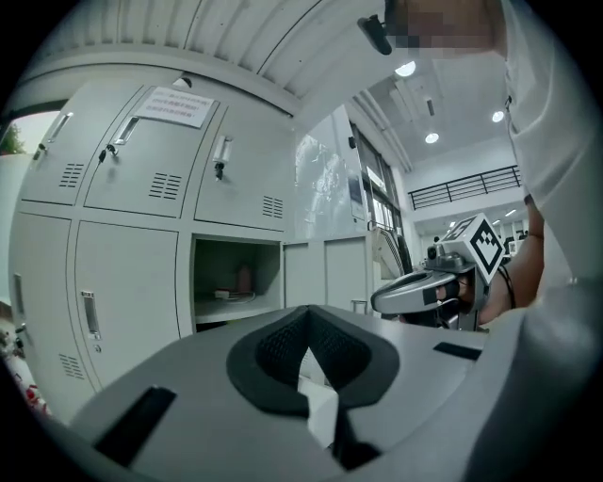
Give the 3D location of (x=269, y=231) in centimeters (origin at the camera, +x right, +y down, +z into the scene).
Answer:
(-9.8, -2.5, 41.5)

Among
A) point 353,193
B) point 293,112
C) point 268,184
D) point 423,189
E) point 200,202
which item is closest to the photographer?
point 200,202

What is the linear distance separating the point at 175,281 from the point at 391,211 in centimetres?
466.0

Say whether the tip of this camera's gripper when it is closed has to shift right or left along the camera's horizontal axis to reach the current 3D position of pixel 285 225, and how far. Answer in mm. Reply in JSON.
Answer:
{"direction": "left", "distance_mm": 66}

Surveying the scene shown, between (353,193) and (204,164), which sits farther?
(353,193)

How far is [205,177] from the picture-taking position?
0.309 meters

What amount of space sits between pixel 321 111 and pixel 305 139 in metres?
0.861

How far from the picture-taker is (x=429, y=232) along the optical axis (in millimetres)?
4700

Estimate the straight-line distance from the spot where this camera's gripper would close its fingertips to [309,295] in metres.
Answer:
0.272

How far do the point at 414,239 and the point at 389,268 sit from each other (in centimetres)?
402.1

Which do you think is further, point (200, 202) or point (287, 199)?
point (287, 199)

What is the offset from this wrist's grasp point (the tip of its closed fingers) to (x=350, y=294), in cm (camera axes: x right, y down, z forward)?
(10.3, 7.3, 19.7)

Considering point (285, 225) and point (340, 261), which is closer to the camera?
point (340, 261)

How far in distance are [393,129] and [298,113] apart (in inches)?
165.54

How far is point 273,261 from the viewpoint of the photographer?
0.570 metres

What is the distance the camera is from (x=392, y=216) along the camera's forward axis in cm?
375.8

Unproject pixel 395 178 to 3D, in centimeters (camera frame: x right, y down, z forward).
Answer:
(354.9, -235.7, 467.6)

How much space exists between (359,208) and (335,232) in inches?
47.85

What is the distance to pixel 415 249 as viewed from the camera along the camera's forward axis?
424.1cm

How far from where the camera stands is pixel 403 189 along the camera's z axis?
4.594 metres

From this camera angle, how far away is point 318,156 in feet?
2.310

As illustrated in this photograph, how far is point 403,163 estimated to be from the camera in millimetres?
4701

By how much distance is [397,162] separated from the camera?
450.4 centimetres

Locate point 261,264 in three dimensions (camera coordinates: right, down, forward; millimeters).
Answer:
(-192, 115, 638)

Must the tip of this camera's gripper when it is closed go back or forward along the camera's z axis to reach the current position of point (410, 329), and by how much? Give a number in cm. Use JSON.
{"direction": "back", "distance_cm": 5.8}

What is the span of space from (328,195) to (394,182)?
556.2 centimetres

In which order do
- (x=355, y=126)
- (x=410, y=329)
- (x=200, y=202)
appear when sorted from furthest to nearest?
1. (x=355, y=126)
2. (x=200, y=202)
3. (x=410, y=329)
